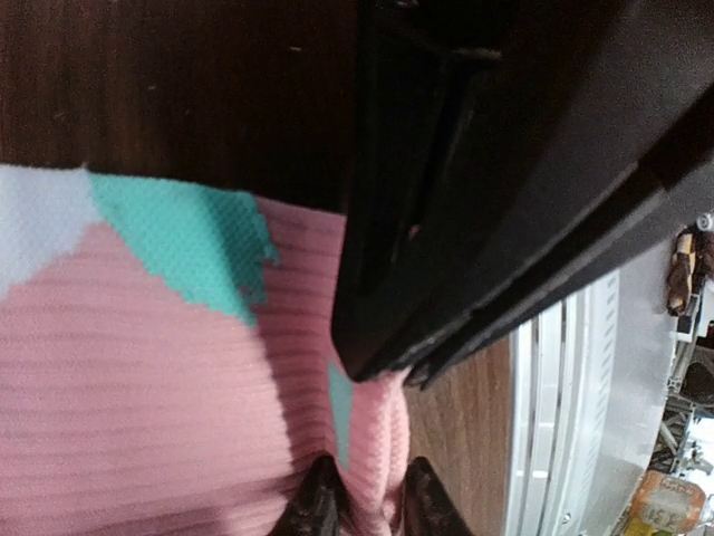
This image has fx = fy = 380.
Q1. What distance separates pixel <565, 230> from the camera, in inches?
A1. Approx. 1.5 inches.

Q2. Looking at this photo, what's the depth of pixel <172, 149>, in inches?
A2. Approx. 2.6 inches.

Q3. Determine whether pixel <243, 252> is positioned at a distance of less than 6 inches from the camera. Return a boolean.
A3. True

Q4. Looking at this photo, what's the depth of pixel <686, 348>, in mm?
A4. Approx. 506 millimetres.

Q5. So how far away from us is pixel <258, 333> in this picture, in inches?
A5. Approx. 3.0 inches.

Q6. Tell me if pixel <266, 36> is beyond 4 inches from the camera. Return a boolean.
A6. False

